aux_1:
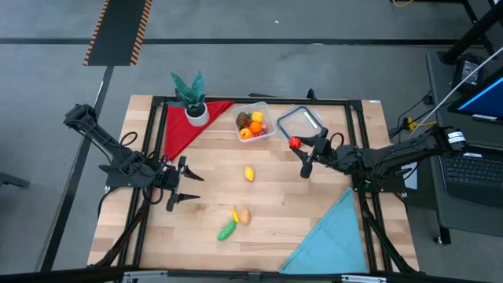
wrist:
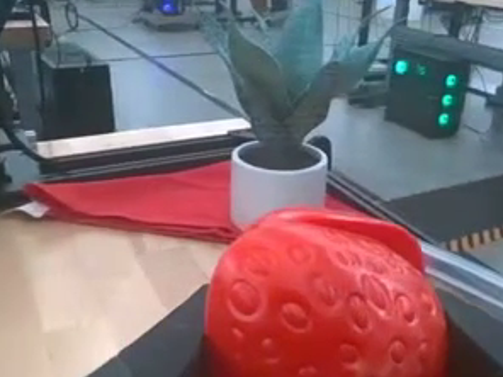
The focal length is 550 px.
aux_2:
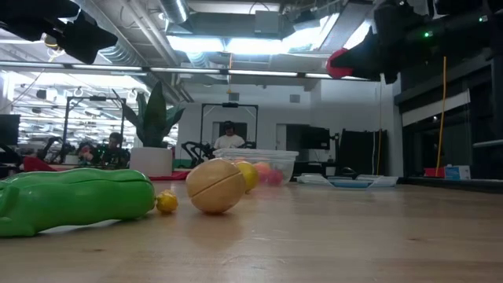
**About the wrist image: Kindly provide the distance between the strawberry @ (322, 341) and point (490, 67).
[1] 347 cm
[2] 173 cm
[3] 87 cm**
[1]

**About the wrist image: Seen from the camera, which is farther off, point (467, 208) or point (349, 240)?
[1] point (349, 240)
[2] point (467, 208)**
[2]

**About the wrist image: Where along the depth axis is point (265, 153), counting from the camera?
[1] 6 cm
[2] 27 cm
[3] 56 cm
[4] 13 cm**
[3]

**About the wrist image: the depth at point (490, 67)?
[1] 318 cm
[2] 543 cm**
[1]

